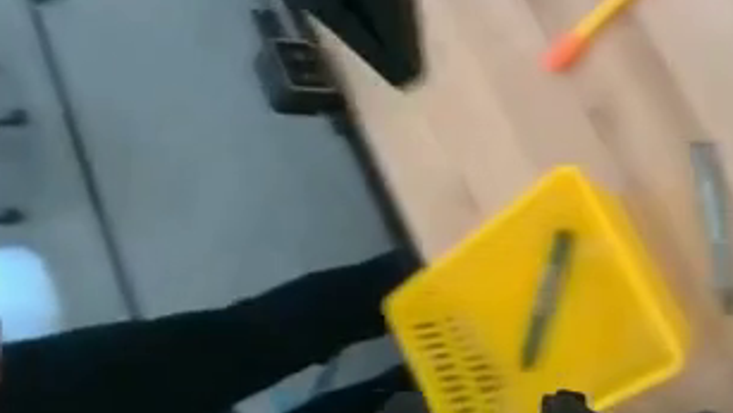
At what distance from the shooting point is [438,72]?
50.4cm

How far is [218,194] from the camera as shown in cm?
212.2

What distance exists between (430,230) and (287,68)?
0.482ft

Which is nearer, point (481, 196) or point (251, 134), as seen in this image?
point (481, 196)

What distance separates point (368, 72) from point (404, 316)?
0.594 ft

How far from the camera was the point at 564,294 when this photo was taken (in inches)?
17.19

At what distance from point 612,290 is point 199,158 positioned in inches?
73.64

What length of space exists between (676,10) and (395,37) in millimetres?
210

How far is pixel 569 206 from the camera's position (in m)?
0.405

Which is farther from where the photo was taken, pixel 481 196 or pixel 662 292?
pixel 481 196

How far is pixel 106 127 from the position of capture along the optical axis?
8.404ft

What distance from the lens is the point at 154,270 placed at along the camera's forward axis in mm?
2389

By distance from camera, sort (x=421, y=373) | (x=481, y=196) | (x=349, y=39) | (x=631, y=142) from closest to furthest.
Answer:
1. (x=349, y=39)
2. (x=631, y=142)
3. (x=421, y=373)
4. (x=481, y=196)

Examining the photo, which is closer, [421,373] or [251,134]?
[421,373]

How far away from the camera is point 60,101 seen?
109.96 inches

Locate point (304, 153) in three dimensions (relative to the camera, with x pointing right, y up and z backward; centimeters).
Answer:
(-14.2, 11.9, -186.2)

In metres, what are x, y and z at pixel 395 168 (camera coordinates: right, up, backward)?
(0.021, 0.025, -0.533)

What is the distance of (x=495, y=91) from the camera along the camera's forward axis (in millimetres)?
472

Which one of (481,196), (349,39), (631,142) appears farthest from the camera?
(481,196)

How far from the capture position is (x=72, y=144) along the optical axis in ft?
8.961

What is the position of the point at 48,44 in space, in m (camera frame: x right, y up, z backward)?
(-1.097, 0.555, -2.834)

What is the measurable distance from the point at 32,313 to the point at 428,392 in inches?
101.68

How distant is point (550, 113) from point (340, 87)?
0.171 metres
